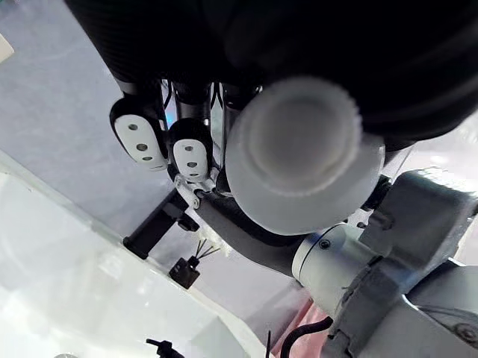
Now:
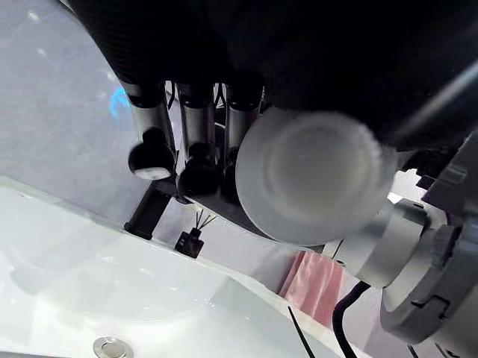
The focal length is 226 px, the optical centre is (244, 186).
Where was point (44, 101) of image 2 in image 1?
[81, 110]
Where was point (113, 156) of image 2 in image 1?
[131, 170]
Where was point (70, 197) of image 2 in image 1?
[80, 201]
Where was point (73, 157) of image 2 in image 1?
[93, 164]
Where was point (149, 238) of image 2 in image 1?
[144, 257]
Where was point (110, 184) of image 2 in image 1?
[121, 195]
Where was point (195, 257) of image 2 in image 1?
[187, 288]
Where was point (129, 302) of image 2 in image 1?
[103, 323]
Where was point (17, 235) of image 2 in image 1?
[14, 227]
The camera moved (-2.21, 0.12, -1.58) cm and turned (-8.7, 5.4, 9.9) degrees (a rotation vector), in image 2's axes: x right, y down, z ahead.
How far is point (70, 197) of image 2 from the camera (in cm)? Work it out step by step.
Same point in image 1: (80, 201)
Lens distortion: small
Corrected for the turn = (80, 201) rotated by (8.7, -5.4, -9.9) degrees = (49, 198)
Shift in x = 49 - 70 = -21 px
Pixels from centre = 49 - 244 = -195 px
Depth = (focal length · move right - pixels from centre · move ahead) / shift = (226 · (-2.21) - (-195) · (-1.58)) / (-21) = (-499.46 - 308.1) / (-21) = -807.56 / (-21) = 38.5 cm
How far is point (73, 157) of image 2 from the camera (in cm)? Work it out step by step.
Same point in image 1: (93, 164)
Lens distortion: small
Corrected for the turn = (93, 164) rotated by (8.7, -5.4, -9.9) degrees = (52, 157)
Shift in x = 52 - 73 = -21 px
Pixels from centre = 52 - 244 = -192 px
Depth = (focal length · move right - pixels from centre · move ahead) / shift = (226 · (-2.21) - (-192) · (-1.58)) / (-21) = (-499.46 - 303.36) / (-21) = -802.82 / (-21) = 38.2 cm
